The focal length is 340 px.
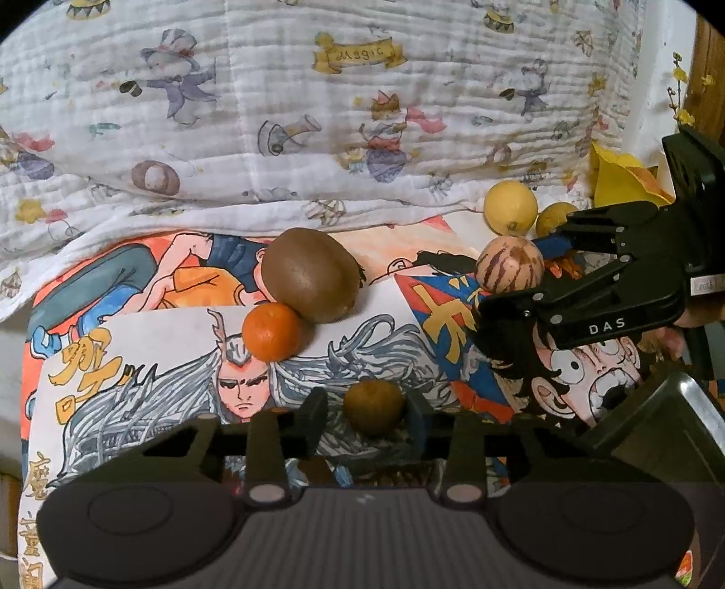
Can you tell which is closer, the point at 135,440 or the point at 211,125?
the point at 135,440

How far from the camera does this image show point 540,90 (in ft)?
0.821

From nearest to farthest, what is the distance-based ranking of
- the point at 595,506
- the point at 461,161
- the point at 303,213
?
the point at 595,506 → the point at 303,213 → the point at 461,161

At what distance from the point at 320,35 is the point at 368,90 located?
0.189ft

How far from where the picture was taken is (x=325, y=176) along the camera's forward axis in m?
0.245

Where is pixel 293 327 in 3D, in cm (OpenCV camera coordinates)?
(-3.9, 0.7, 18.1)

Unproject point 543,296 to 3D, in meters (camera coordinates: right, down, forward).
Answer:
(0.107, -0.011, 0.183)

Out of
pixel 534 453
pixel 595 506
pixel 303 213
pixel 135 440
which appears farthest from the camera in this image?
pixel 303 213

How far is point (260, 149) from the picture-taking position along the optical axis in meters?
0.213

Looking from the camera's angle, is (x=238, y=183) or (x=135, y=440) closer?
(x=135, y=440)

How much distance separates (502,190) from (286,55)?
22.7cm

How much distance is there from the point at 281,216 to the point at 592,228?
9.34 inches

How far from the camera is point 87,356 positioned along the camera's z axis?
153 mm

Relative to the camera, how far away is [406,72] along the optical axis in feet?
0.678

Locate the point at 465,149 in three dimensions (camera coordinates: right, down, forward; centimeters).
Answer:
(9.3, -15.5, 27.9)

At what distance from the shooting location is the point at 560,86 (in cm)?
25.0

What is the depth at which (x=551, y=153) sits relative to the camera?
1.063 ft

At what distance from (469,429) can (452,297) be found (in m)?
0.153

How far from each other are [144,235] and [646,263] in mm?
342

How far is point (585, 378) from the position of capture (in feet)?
0.638

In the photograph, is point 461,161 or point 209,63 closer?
point 209,63

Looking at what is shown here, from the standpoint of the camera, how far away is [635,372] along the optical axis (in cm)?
19.9

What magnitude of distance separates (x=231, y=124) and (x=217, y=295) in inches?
4.71
